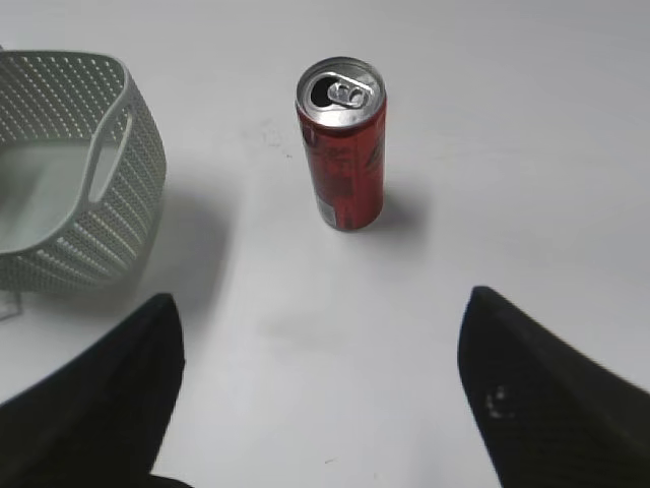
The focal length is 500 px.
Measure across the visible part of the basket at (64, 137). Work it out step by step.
Actual span ≈ 15.4 cm
Opposite edges: (82, 53), (82, 289)
Apparent span = 289 - 53 = 236 px
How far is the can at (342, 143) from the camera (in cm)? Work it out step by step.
Actual span ≈ 5.0 cm
Opposite edges: (304, 143), (384, 143)
Apparent span = 384 - 304 = 80 px
Distance = focal length × actual span / apparent span = 500 × 5.0 / 80 = 31.2 cm
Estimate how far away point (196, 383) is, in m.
0.36
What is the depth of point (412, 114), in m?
0.44
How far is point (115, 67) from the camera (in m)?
0.32
